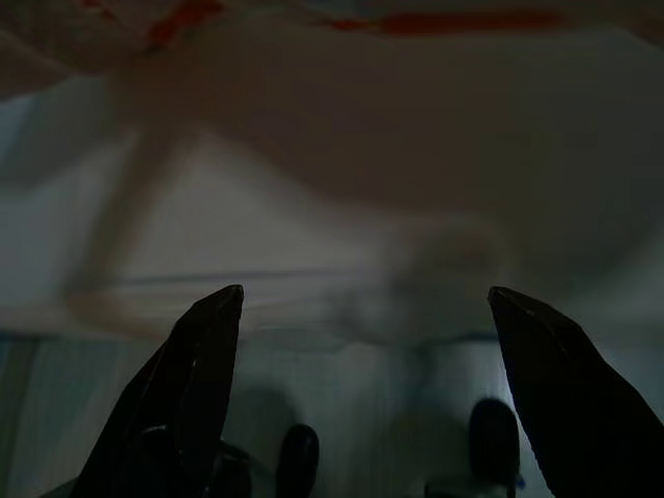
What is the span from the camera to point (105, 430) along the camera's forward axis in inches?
2.71

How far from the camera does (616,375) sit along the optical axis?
0.076 meters

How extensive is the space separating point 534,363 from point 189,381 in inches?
2.80

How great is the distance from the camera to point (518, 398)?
96 mm

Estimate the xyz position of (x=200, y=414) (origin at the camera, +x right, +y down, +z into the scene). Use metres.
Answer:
(-0.025, 0.033, 0.080)

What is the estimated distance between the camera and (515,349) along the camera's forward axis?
99 mm

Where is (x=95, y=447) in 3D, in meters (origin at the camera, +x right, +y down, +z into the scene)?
(-0.038, 0.032, 0.067)

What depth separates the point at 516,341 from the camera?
0.324 ft

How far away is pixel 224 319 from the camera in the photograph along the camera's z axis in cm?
9.9

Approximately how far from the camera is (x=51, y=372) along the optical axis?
701 millimetres

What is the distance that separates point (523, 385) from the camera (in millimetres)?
94

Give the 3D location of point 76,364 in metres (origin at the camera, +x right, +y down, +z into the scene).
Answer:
(-0.399, 0.188, 0.651)

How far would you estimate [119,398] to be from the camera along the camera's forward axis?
7.4 cm
